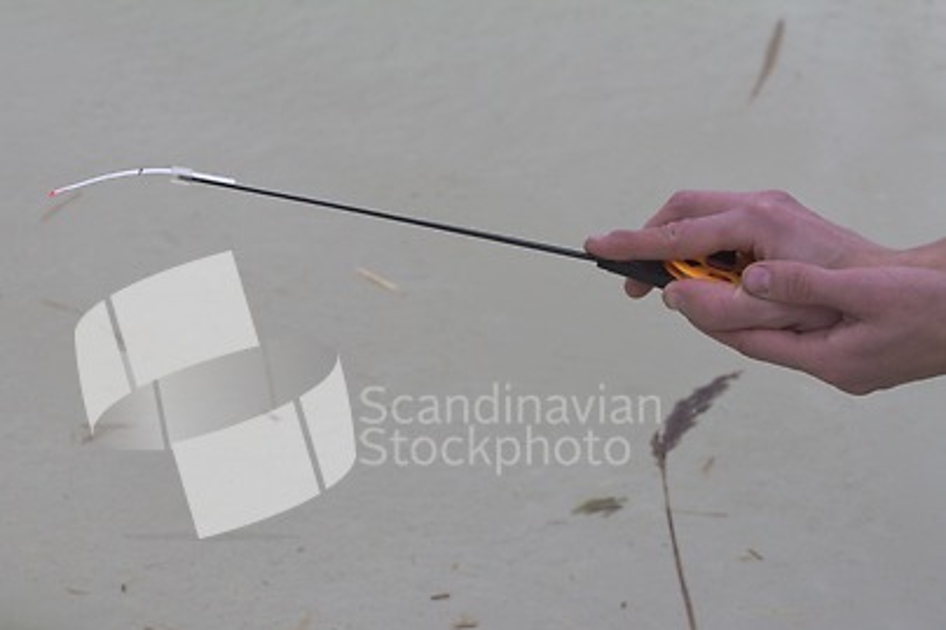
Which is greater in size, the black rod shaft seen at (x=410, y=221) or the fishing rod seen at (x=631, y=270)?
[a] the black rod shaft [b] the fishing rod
[b]
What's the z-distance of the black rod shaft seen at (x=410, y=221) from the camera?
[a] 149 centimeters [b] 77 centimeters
[a]
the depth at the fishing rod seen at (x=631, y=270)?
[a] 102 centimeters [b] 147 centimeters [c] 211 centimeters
[b]
